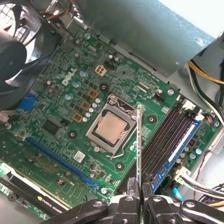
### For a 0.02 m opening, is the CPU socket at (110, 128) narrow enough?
Nope.

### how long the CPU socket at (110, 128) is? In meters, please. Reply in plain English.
Best guess, 0.07 m.

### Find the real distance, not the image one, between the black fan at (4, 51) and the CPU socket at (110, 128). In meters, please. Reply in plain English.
Looks like 0.14 m.

